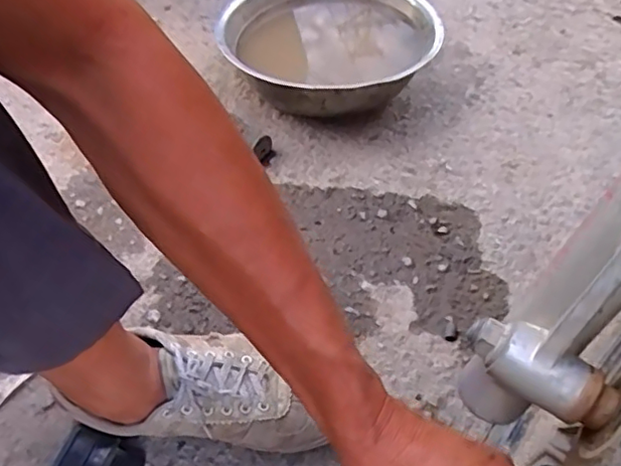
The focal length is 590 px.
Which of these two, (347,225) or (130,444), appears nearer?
(130,444)

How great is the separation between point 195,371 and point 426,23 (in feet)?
1.831

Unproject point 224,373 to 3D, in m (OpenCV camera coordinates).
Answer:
(-0.074, 0.122, 0.498)

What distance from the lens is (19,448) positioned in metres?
0.526

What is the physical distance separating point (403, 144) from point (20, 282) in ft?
1.832

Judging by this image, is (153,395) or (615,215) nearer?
(615,215)

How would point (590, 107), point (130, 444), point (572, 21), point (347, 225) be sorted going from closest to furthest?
point (130, 444) < point (347, 225) < point (590, 107) < point (572, 21)

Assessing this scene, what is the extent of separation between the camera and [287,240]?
0.318 meters

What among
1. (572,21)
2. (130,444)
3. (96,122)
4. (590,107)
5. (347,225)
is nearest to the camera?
(96,122)

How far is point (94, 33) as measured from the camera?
0.912 feet

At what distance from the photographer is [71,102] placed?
29.6 centimetres

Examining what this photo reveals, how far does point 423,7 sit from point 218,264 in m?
0.607

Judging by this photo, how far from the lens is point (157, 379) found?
46.8 cm

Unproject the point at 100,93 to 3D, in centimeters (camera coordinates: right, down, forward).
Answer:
(-10.3, -6.8, 29.1)

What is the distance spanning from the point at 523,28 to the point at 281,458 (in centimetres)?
74.0

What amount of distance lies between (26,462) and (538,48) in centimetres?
84.1

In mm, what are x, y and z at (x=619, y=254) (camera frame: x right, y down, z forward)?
(117, 8, 225)

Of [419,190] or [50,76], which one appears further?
[419,190]

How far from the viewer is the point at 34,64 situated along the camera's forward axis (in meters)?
0.276

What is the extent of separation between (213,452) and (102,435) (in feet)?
0.322

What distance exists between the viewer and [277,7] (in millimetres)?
852

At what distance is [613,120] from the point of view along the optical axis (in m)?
0.778

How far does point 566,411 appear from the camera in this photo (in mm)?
249
